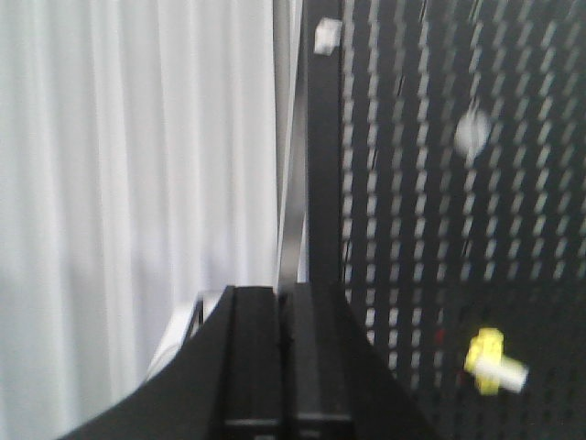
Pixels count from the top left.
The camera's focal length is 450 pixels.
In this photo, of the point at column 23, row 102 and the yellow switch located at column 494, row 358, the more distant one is the point at column 23, row 102.
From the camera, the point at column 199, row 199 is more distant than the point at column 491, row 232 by 68.0 cm.
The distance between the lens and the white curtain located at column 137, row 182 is 95.1 cm.
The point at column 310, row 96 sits 29.2 cm from the camera.
